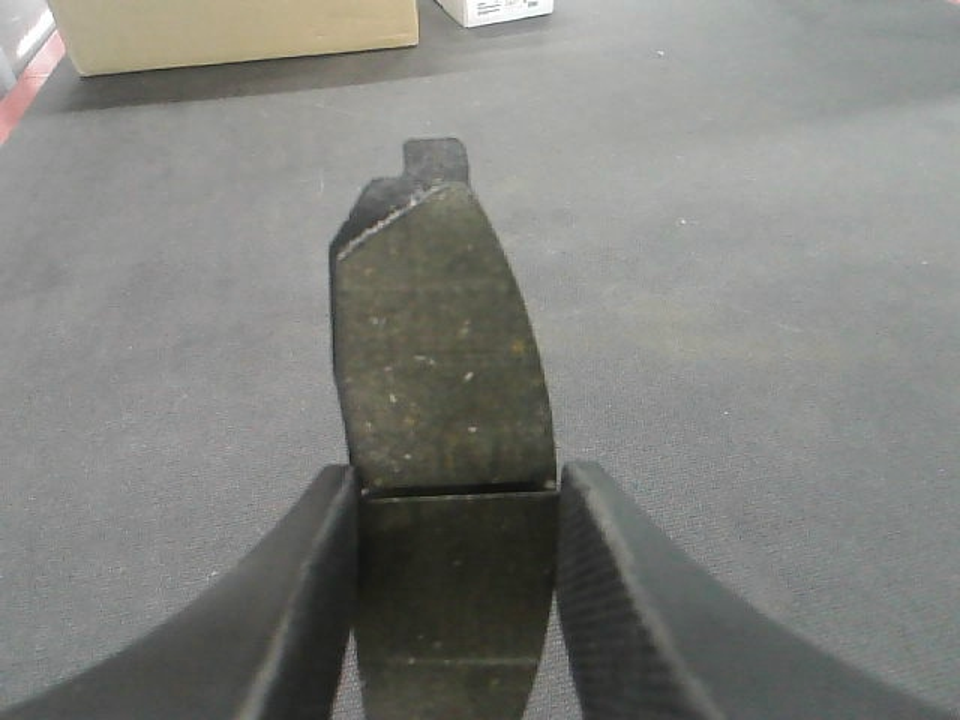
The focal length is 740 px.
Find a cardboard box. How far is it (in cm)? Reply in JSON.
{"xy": [240, 32], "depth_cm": 98.4}
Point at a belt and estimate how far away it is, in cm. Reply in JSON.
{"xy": [780, 302], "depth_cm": 54.4}
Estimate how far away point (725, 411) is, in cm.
46.2
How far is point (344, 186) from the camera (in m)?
0.72
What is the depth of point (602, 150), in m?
0.75
